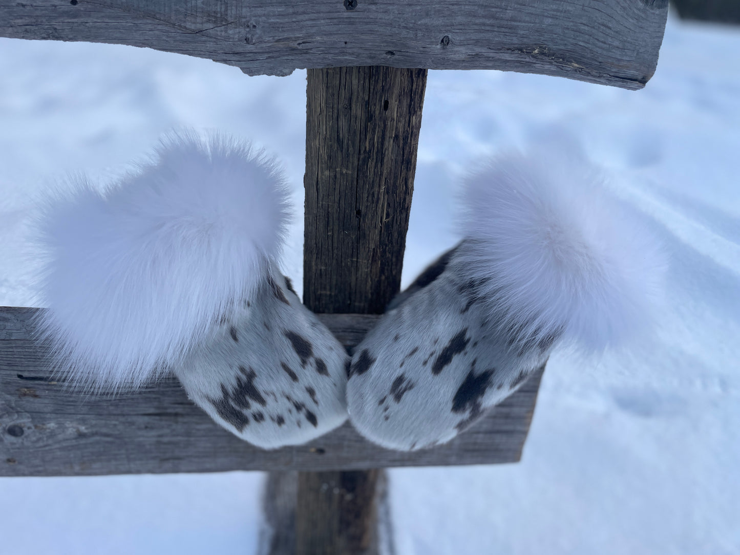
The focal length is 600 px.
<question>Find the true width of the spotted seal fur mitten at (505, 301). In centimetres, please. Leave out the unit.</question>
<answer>14</answer>
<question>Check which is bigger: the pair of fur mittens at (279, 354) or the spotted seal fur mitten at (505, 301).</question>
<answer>pair of fur mittens</answer>
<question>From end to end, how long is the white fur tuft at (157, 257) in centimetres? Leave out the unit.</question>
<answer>21</answer>
